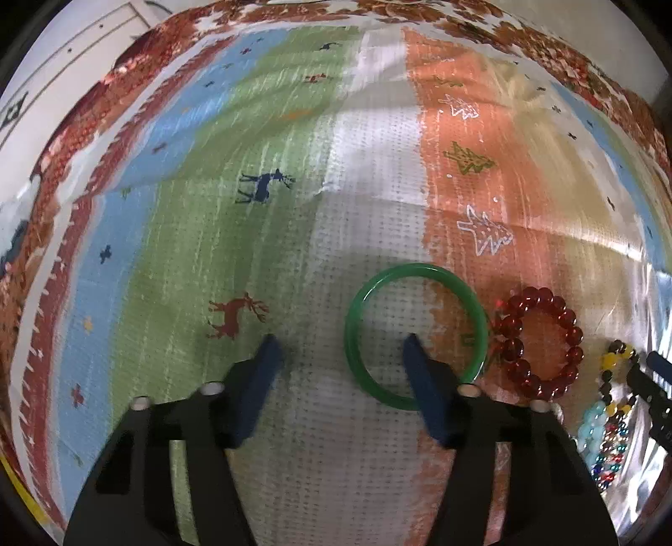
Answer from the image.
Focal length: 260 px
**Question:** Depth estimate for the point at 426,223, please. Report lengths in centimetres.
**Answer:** 14.3 cm

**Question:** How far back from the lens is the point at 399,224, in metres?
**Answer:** 0.142 m

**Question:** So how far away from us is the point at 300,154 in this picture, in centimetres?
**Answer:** 15.9 cm

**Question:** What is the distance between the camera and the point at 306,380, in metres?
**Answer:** 0.112 m

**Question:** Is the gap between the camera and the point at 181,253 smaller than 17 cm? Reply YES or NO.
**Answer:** YES

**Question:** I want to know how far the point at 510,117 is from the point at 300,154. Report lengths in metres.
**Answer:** 0.228 m

